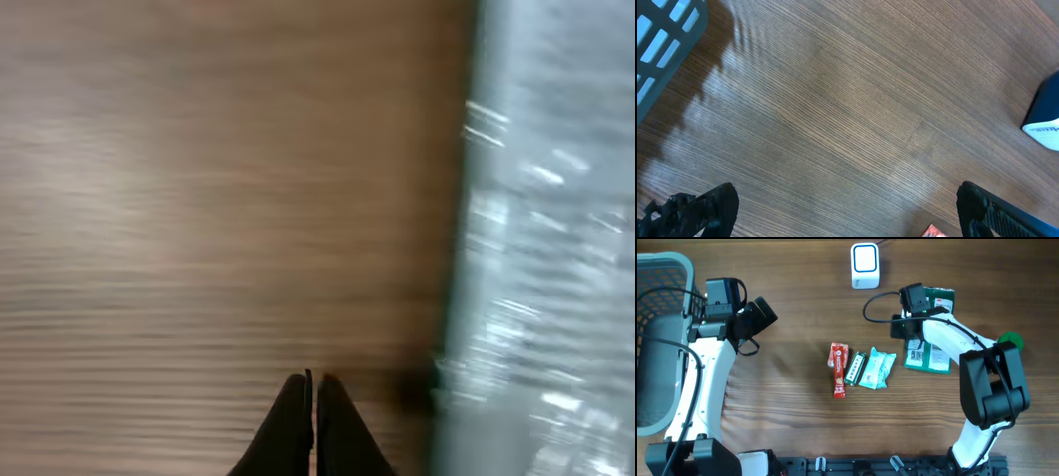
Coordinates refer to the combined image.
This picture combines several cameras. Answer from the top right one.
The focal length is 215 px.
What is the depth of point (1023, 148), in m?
0.343
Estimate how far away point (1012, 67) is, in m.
0.340
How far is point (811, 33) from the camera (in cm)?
25.8
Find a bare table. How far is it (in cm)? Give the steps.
Position in the image: (834, 99)
Edge pixels: (645, 118), (1022, 118)
Size in pixels = 1022 - 645 = 377 px
Physical size ≈ 50.1 cm
Depth = focal length × physical size / size in pixels = 215 × 50.1 / 377 = 28.6 cm
